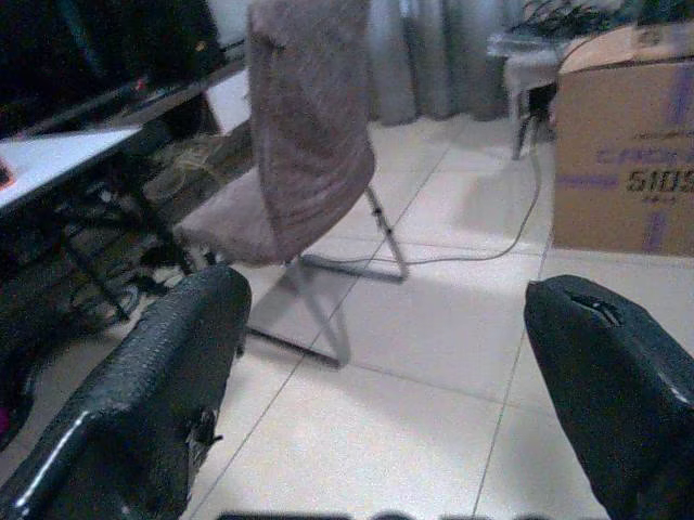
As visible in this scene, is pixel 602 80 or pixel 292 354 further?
pixel 292 354

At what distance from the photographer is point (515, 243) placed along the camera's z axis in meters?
1.341

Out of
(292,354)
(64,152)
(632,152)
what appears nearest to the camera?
(64,152)

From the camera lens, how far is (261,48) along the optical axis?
0.680 m

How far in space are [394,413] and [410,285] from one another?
0.423 metres

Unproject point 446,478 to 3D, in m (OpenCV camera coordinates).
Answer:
(0.190, 0.432, 0.864)

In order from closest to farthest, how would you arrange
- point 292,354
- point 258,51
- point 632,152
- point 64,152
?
1. point 258,51
2. point 64,152
3. point 632,152
4. point 292,354

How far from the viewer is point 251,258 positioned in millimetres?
986

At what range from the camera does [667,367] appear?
64 millimetres

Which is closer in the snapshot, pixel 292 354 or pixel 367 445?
pixel 367 445

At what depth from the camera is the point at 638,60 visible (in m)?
0.967

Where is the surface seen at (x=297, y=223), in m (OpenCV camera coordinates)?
(-0.106, -0.072, 0.904)

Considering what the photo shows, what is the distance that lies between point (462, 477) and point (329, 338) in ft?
1.371

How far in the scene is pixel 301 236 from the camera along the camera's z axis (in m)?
0.929

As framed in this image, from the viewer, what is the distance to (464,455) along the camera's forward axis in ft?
2.915

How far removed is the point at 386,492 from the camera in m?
0.873

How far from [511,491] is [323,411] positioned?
444mm

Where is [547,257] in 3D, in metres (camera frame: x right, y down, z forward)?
(0.567, -0.005, 1.264)

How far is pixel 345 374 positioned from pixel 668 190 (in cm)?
91.2

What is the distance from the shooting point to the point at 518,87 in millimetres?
1539

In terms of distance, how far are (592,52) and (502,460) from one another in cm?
93.3

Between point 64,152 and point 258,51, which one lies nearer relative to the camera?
point 258,51

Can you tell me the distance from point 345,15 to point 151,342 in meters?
0.854
